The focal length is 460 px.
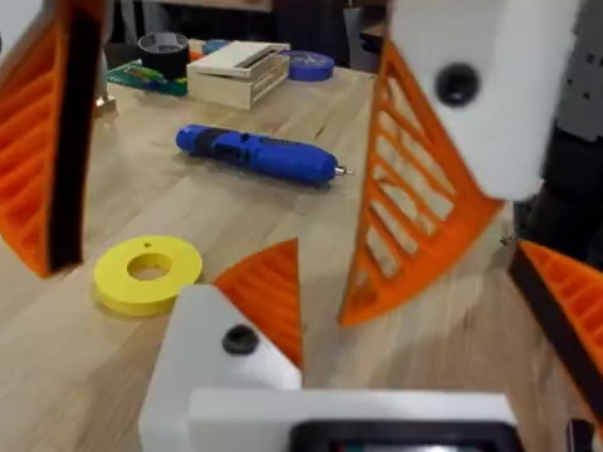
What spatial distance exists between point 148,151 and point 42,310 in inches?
11.21

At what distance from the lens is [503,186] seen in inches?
5.50

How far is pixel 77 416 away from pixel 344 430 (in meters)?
0.28

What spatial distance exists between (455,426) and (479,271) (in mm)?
399

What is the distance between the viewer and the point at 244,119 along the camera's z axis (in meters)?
0.70

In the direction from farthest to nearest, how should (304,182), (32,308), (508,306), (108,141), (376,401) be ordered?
(108,141) > (304,182) > (508,306) > (32,308) > (376,401)

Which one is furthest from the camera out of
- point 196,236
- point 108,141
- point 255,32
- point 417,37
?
point 255,32

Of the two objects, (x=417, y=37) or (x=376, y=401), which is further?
(x=417, y=37)

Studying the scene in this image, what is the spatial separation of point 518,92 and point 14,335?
36.8 centimetres

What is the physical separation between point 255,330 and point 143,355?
0.26m

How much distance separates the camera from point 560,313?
16.8 cm

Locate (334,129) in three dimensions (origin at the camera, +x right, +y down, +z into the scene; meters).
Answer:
(0.051, -0.147, 0.703)

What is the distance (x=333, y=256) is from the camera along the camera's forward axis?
1.477 ft

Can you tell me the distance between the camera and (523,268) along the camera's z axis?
0.561 ft

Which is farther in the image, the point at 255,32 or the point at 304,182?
the point at 255,32

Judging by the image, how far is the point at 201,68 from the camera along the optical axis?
726 millimetres

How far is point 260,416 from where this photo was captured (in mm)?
84

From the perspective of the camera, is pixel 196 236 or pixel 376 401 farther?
pixel 196 236

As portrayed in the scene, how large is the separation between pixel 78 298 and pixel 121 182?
7.43 inches

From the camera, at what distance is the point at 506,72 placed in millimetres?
133

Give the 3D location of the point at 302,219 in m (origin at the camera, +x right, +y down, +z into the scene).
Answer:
(0.001, -0.007, 0.499)

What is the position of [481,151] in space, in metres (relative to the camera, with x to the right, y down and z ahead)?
(0.054, -0.023, 0.139)

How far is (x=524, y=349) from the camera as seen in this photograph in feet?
1.23
